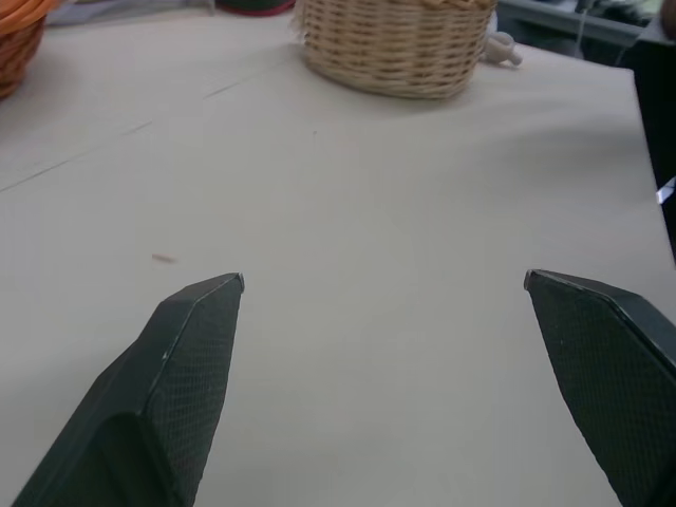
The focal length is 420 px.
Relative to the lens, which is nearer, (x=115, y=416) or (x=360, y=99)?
(x=115, y=416)

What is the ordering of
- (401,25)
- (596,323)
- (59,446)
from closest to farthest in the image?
(59,446) < (596,323) < (401,25)

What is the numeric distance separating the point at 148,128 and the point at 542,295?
0.964 feet

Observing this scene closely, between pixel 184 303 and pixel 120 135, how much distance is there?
264 millimetres

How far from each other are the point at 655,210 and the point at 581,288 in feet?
1.050

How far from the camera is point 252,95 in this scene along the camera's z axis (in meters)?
0.367

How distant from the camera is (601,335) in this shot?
0.240 ft

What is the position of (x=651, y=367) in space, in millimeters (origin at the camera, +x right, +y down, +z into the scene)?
(47, 17, 62)

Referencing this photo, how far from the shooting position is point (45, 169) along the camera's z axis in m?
0.249

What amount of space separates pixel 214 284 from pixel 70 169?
22.3 cm

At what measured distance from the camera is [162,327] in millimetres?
68

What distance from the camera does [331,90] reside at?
1.302ft

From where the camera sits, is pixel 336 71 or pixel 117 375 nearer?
pixel 117 375

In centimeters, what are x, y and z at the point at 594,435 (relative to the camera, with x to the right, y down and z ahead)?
(4.7, 3.3, 7.5)

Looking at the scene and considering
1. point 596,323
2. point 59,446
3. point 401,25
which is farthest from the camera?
point 401,25

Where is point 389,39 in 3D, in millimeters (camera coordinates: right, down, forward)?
(47, -198, 378)

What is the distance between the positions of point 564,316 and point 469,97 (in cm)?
40.1

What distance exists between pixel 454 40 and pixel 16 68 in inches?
13.94

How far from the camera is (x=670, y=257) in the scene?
0.278 m

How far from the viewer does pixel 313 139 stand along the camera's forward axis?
0.321 metres

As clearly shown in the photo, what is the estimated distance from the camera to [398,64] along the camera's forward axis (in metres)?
0.389

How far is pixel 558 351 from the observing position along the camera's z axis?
8.8 cm

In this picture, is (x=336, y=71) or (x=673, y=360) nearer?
(x=673, y=360)
